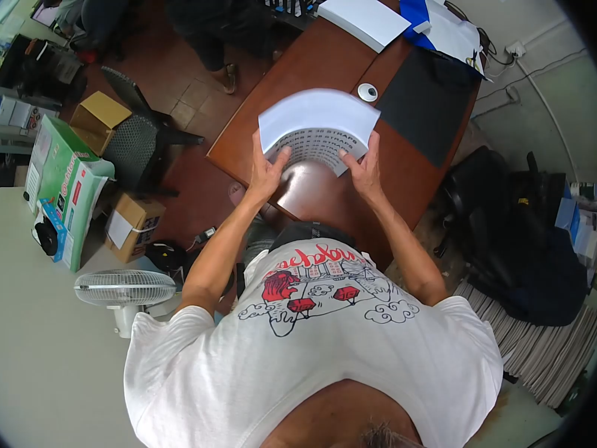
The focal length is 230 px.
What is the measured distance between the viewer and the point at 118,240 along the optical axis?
1.192m

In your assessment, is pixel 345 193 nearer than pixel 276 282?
No

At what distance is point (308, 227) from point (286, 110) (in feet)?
1.055

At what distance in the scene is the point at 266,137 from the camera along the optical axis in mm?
366

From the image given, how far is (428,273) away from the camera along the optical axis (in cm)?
40.2

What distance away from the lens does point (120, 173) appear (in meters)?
0.980

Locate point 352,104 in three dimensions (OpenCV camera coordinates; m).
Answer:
(0.090, -0.188, 0.322)

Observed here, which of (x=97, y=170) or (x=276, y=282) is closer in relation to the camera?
(x=276, y=282)

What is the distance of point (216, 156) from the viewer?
65.1 cm

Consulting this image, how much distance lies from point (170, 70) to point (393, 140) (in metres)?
1.642

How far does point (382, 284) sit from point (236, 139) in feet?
1.901

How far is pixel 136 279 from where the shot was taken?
76.6cm

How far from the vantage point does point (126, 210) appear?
1.151 meters

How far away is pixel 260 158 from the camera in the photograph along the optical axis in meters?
0.419

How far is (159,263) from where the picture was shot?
1.336 metres

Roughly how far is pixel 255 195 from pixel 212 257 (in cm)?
14.3

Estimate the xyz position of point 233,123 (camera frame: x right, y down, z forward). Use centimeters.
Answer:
(-20.0, -31.6, 65.3)

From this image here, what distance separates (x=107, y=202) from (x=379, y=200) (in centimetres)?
152.8

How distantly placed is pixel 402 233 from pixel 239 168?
48.4 cm

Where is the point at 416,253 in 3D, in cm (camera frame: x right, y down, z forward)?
(24.2, 6.0, 42.1)
